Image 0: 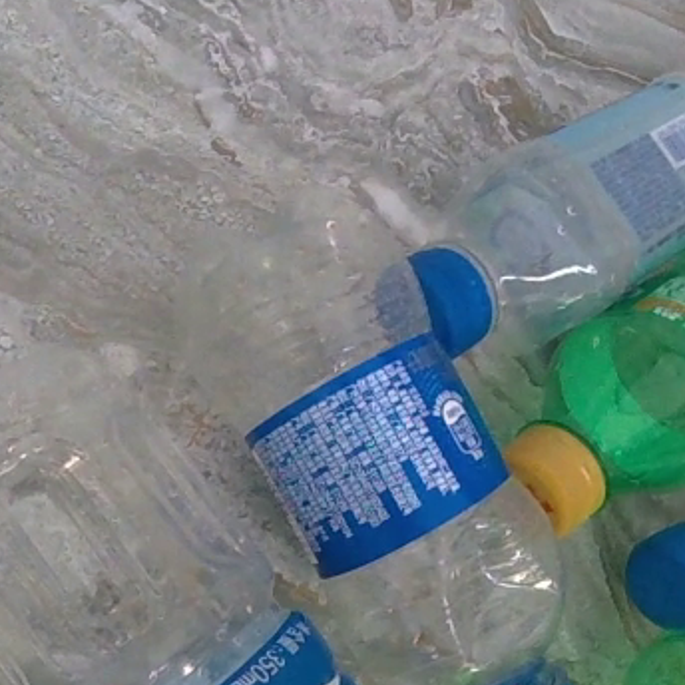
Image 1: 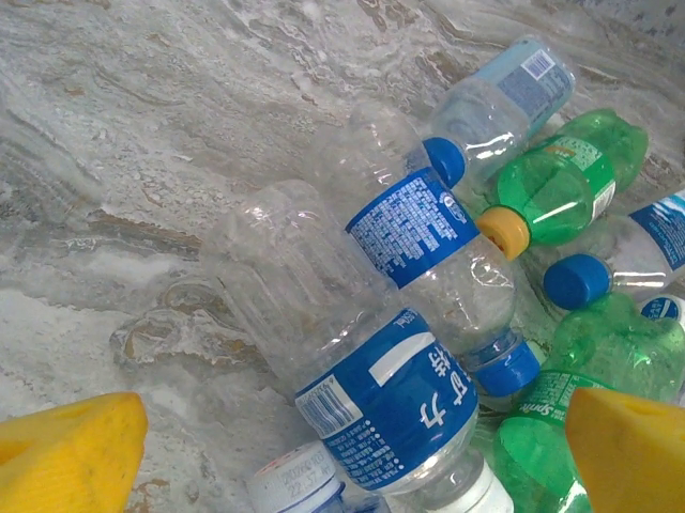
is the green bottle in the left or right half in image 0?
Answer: right
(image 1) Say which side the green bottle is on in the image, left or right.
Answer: right
